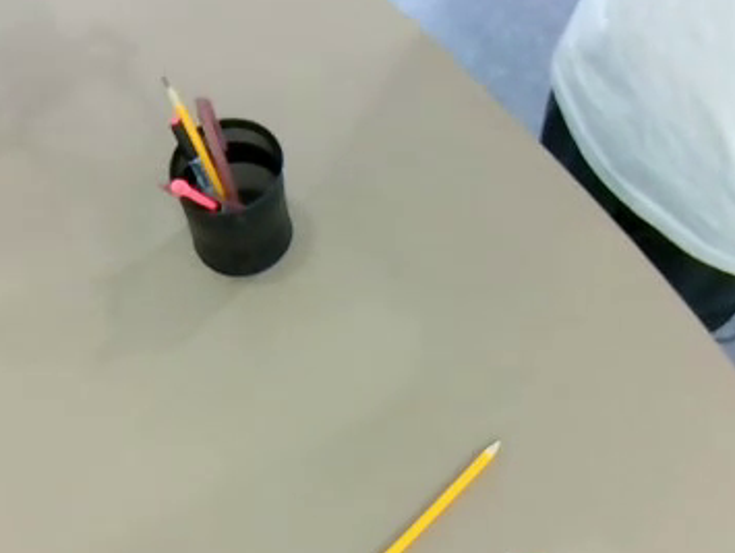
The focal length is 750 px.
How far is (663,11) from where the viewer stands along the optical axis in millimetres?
601

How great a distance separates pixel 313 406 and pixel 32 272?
0.881ft

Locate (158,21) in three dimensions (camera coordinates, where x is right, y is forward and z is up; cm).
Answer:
(-20.8, 72.5, 26.7)

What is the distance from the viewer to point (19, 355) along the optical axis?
1.837ft

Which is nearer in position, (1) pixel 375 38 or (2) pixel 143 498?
(2) pixel 143 498

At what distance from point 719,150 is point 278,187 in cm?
39.6

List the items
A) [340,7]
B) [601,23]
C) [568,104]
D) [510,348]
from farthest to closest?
[568,104], [340,7], [601,23], [510,348]

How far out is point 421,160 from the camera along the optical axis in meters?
0.648

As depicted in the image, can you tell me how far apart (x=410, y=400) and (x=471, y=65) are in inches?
61.75

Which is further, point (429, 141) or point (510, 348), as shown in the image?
point (429, 141)

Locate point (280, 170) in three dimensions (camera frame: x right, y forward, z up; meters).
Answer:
(-0.061, 0.532, 0.076)

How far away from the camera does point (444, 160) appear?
2.129 feet

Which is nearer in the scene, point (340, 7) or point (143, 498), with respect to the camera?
point (143, 498)

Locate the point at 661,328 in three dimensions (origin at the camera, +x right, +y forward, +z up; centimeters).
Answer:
(24.2, 58.5, -3.7)

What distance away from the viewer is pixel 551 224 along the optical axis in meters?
0.624

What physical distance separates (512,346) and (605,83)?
1.016 feet

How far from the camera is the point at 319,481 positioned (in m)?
0.523

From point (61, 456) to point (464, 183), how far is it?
1.306 ft

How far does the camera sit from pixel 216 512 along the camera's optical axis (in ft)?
1.673

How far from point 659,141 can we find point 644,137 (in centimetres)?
1.8

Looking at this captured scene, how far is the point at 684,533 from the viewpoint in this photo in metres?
0.511

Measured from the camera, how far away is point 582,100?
0.757 meters

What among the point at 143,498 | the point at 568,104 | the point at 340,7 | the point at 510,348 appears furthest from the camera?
the point at 568,104
